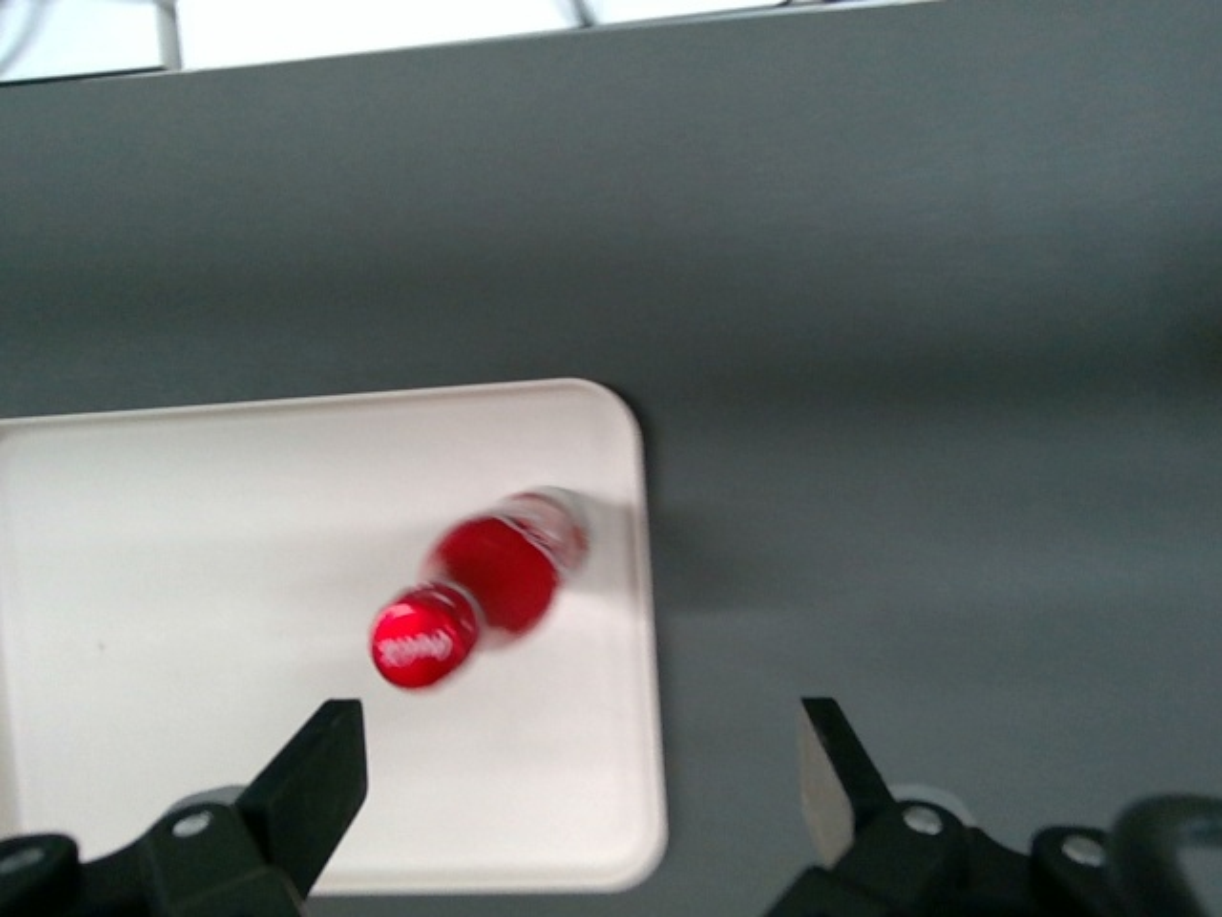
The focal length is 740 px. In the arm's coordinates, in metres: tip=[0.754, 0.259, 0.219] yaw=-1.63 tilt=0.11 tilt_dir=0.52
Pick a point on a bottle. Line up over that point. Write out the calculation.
Bottle: at (487, 583)
Spot straight below the gripper: (632, 546)
Gap right in the image ≈ -0.041 m
Gap up in the image ≈ 0.010 m, ignoring height (the point only appears below the landing spot because of the viewpoint)
Image right, in the arm's axes = (cos(yaw), sin(yaw)) = (cos(-1.63), sin(-1.63)) = (-0.059, -0.998)
Image up, in the arm's axes = (-sin(yaw), cos(yaw)) = (0.998, -0.059)
Move = gap right * image right + gap up * image up = -0.041 * (-0.059, -0.998) + 0.010 * (0.998, -0.059) = (0.012, 0.040) m
New position = tip + move = (0.754, 0.259) + (0.012, 0.040) = (0.766, 0.299) m
Length of the move = sqrt(0.012^2 + 0.040^2) = 0.042 m
Lined up already (within 0.02 m)? 0.042 >= 0.02, so no
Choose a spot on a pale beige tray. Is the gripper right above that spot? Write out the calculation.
Pale beige tray: at (191, 633)
Spot straight below the gripper: (632, 546)
Gap right in the image ≈ -0.245 m
Gap up in the image ≈ -0.046 m
Image right, in the arm's axes = (cos(yaw), sin(yaw)) = (cos(-1.63), sin(-1.63)) = (-0.059, -0.998)
Image up, in the arm's axes = (-sin(yaw), cos(yaw)) = (0.998, -0.059)
Move = gap right * image right + gap up * image up = -0.245 * (-0.059, -0.998) + (-0.046) * (0.998, -0.059) = (-0.031, 0.247) m
New position = tip + move = (0.754, 0.259) + (-0.031, 0.247) = (0.723, 0.506) m
Length of the move = sqrt((-0.031)^2 + 0.247^2) = 0.249 m
Lined up (within 0.02 m)? 0.249 >= 0.02, so no
